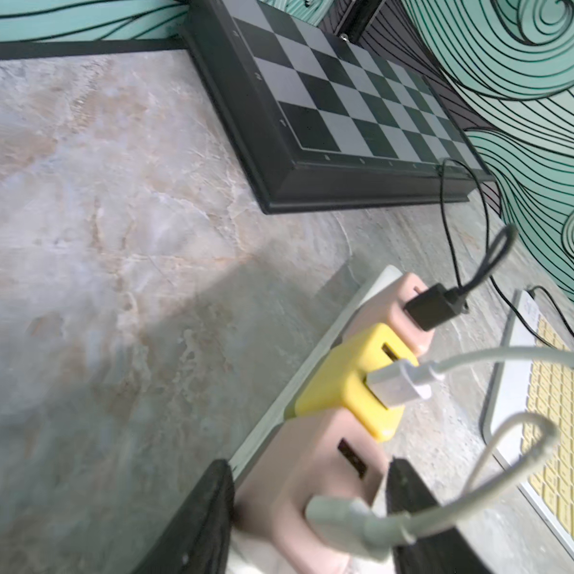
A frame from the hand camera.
Is the claim 'the yellow keyboard at [565, 485] is not on the left side of the photo' correct?
Yes.
For someone facing the lens head-on, which arm, right or left, could reach the yellow keyboard at [565, 485] without crossing their body?
Left.
